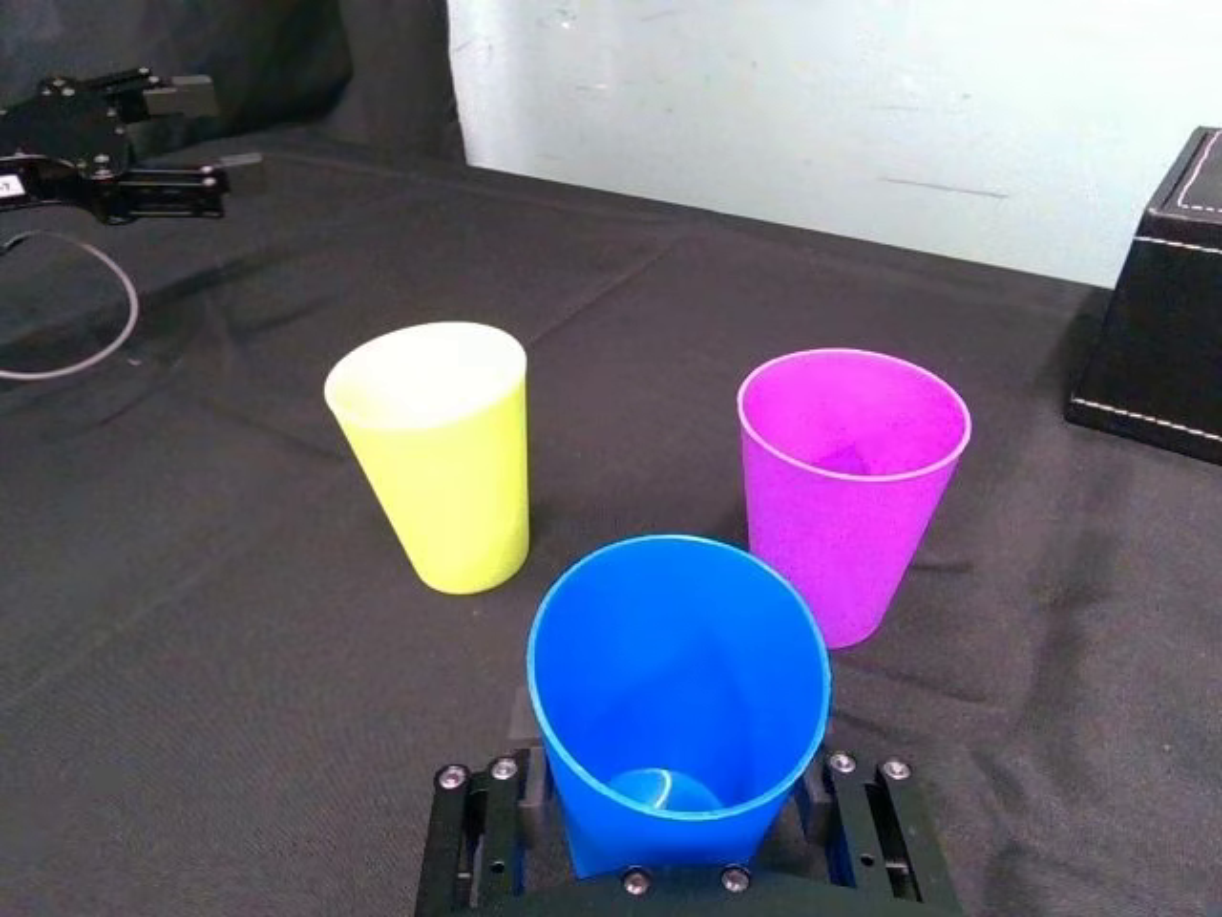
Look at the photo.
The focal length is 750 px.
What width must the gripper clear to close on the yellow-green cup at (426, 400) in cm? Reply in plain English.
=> roughly 5.5 cm
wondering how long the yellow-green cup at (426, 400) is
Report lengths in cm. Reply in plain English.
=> Probably 9.4 cm.
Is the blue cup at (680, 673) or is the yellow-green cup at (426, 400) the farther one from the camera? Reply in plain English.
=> The yellow-green cup is more distant.
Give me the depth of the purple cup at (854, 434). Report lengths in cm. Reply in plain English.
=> The purple cup at (854, 434) sits about 25.0 cm away.
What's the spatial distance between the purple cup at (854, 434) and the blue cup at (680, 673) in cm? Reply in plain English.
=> They're about 11.1 cm apart.
